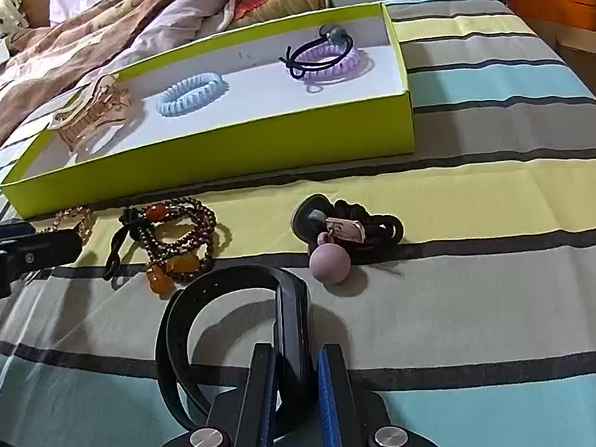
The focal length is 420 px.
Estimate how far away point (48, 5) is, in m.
1.761
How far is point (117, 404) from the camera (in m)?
0.146
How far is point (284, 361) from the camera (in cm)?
11.8
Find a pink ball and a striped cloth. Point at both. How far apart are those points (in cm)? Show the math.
Pink ball: pixel (331, 264), depth ≈ 15.0 cm
Striped cloth: pixel (545, 313), depth ≈ 12.3 cm
Gap across the image ≈ 7.5 cm
Depth gap = 15.0 - 12.3 = 2.7 cm
Straight-line distance = √(gap across the image² + depth gap²) = √(7.5² + 2.7²) = 8.0 cm
